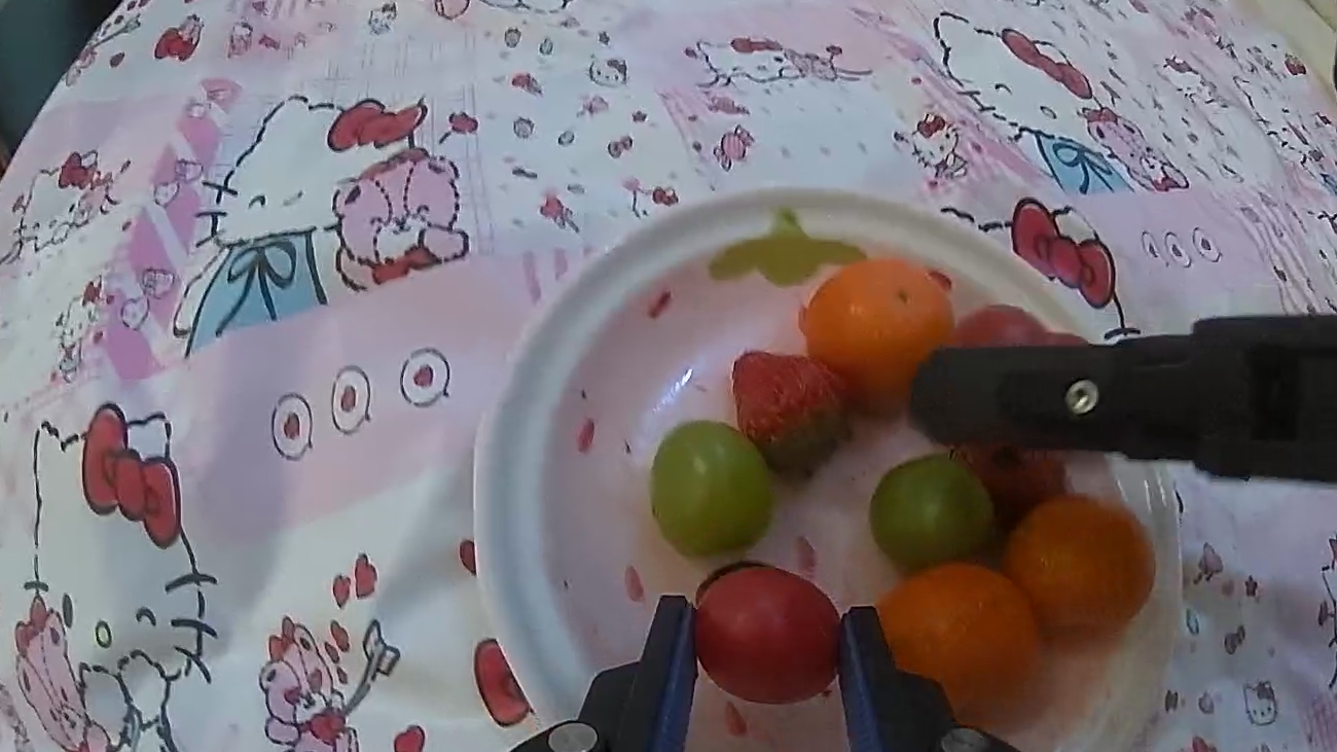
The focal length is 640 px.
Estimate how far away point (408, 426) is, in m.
0.148
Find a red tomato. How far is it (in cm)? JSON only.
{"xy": [767, 635], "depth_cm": 11.5}
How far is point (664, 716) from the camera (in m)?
0.086
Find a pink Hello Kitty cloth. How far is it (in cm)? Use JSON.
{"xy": [270, 245], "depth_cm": 14.4}
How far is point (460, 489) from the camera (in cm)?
14.6
